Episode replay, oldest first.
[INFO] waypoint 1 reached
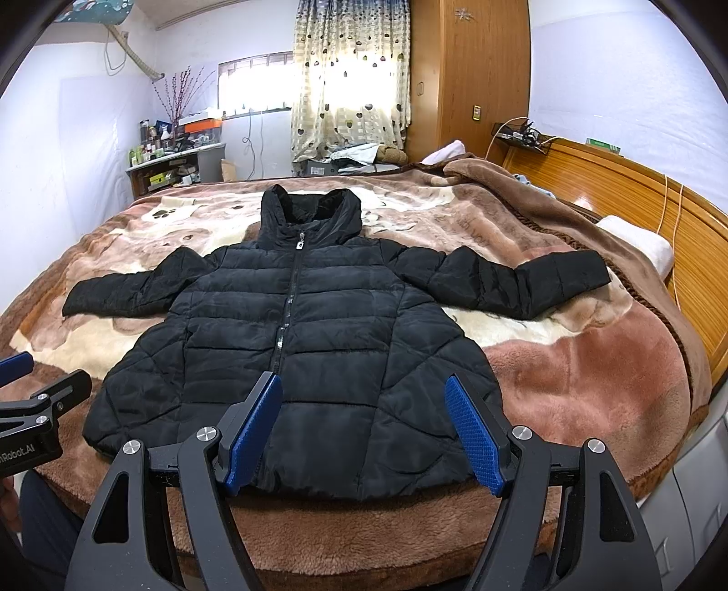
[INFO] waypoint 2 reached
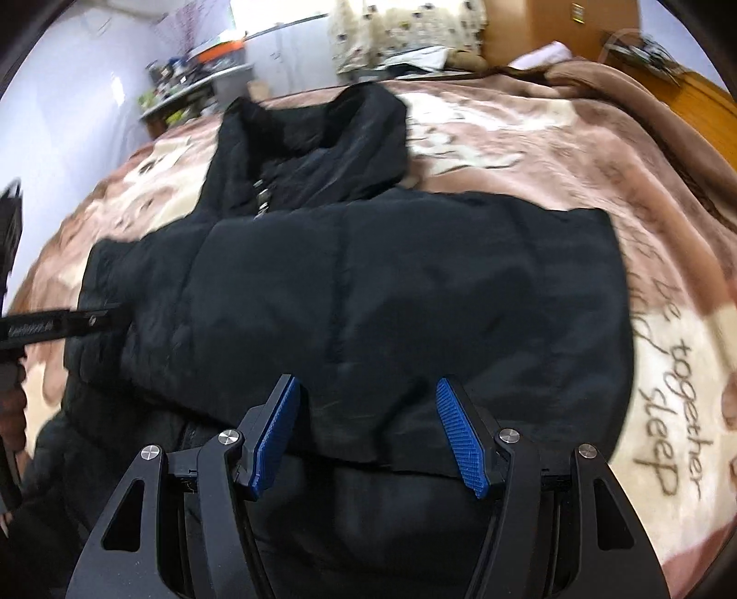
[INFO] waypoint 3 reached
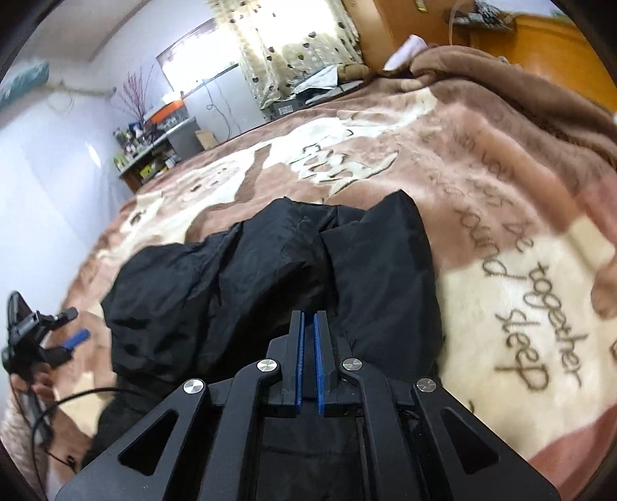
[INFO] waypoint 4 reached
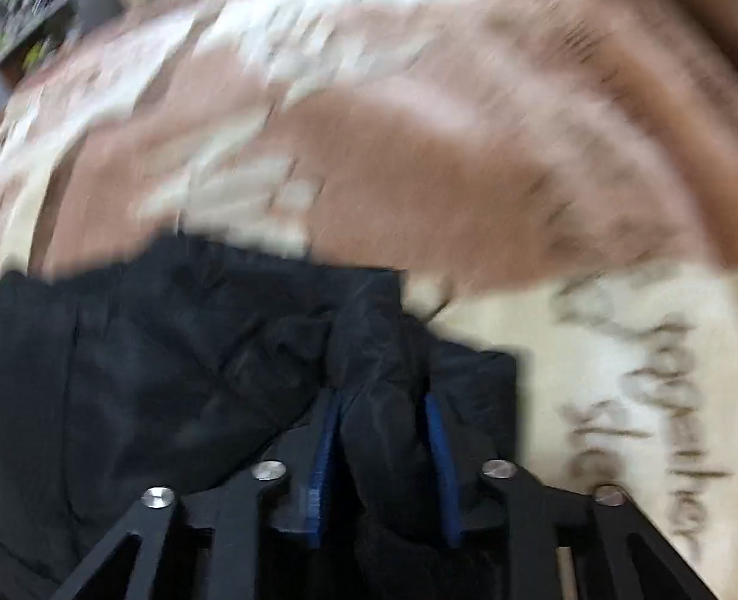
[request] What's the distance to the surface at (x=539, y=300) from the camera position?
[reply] 0.18 m
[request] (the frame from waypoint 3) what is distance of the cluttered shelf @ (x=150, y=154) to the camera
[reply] 1.56 m
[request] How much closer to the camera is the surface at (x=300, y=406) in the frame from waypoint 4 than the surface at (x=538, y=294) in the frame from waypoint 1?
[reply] 0.29 m
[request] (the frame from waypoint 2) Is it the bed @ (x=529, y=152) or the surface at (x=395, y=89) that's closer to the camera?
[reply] the bed @ (x=529, y=152)
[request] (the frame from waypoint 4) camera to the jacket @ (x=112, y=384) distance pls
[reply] 0.17 m
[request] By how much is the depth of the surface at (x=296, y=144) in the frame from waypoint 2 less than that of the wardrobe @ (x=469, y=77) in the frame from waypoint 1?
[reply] 0.63 m
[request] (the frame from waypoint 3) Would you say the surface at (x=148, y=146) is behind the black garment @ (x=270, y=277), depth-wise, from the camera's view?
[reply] yep
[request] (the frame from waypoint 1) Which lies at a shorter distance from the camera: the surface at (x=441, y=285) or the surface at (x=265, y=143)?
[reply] the surface at (x=441, y=285)
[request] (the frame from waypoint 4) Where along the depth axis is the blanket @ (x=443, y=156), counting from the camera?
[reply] 0.22 m
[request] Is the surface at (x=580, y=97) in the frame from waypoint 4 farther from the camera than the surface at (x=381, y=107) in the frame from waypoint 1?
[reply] nope
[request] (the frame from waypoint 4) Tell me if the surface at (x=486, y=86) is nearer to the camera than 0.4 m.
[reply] yep
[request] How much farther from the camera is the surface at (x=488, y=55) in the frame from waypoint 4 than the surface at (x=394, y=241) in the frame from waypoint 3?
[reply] 0.09 m
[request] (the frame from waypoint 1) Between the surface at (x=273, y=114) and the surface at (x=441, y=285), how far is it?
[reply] 2.07 m
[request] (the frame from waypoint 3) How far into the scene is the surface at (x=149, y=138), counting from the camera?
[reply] 1.47 m
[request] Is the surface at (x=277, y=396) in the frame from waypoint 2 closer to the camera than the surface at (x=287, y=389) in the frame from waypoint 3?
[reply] nope
